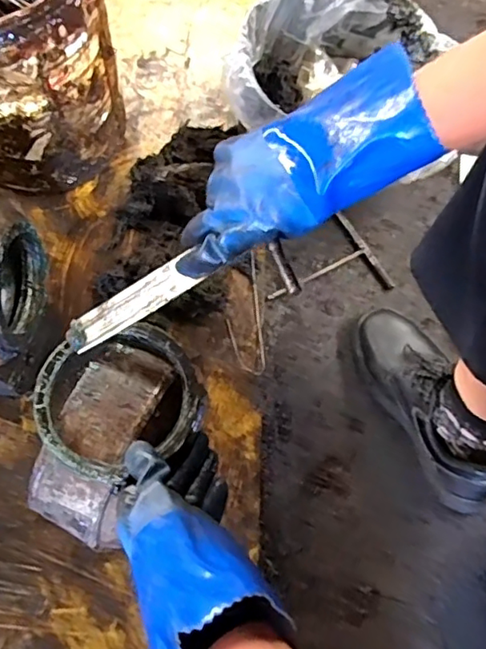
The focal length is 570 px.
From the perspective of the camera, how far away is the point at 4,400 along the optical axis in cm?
77.7

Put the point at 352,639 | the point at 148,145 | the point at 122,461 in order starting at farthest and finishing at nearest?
the point at 148,145, the point at 352,639, the point at 122,461

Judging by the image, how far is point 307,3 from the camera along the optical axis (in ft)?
2.791

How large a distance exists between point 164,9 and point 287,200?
0.832 meters

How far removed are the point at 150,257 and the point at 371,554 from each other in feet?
1.583

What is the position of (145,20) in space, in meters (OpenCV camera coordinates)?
(-0.189, -0.593, 1.047)

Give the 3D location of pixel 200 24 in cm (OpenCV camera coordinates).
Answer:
(-8.1, -57.6, 104.1)

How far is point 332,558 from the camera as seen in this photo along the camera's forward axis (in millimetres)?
730

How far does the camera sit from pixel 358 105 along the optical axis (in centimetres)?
40.7

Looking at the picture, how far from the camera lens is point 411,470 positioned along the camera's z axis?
77.2 centimetres

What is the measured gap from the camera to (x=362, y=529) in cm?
74.8

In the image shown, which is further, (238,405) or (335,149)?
(238,405)

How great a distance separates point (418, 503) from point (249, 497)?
8.35 inches

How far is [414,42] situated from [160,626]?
2.742ft

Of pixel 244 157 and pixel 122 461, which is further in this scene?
pixel 122 461

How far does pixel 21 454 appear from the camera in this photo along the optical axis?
29.80 inches

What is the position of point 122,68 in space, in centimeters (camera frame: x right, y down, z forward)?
(-22.3, -47.8, 100.5)

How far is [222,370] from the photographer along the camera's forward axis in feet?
2.635

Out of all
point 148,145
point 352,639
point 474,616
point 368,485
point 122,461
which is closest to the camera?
point 474,616

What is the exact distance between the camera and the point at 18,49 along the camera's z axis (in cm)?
61.1

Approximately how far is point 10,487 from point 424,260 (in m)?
0.590

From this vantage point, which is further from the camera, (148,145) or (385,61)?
(148,145)

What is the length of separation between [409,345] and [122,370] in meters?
0.402
